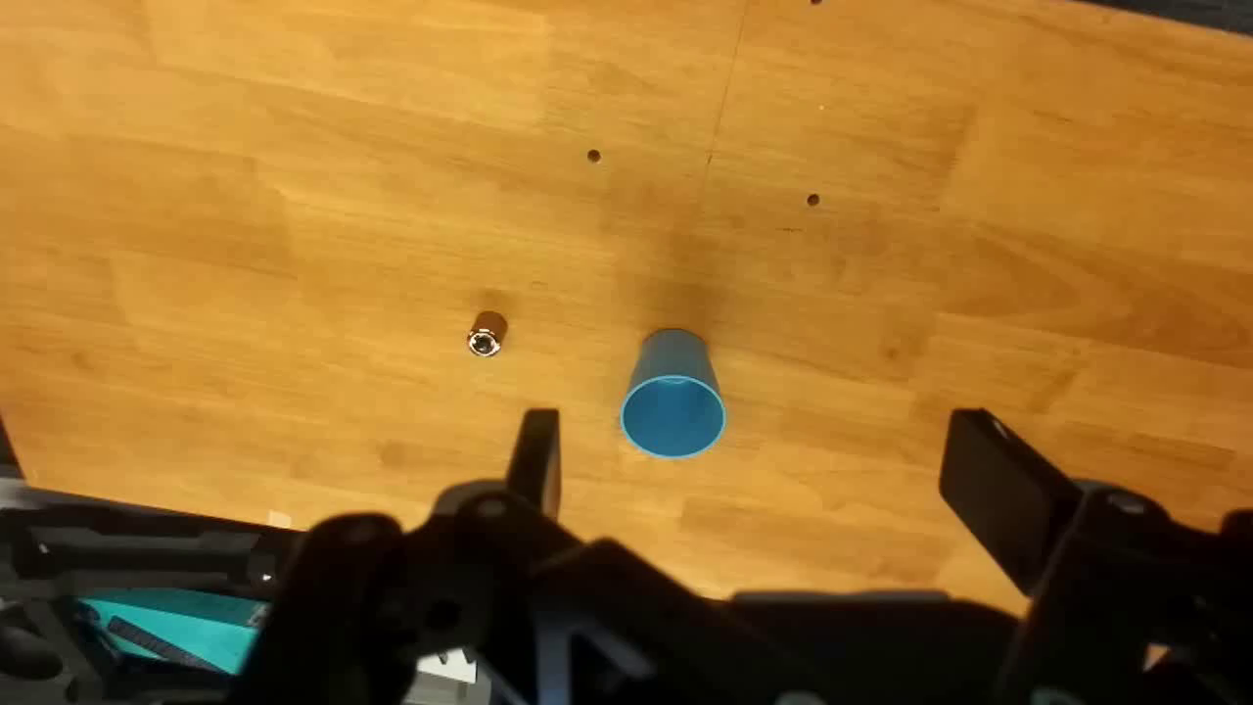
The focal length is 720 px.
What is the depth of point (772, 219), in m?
0.524
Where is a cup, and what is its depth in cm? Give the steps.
Location: (672, 404)
Edge pixels: (659, 456), (699, 338)
Apparent span = sqrt((699 - 659)**2 + (456 - 338)**2) = 125 px
Real span ~ 9.9 cm
Distance from the camera = focal length * real span / apparent span = 720 * 9.9 / 125 = 57.0 cm
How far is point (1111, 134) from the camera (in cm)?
47.4
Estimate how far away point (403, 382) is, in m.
0.635
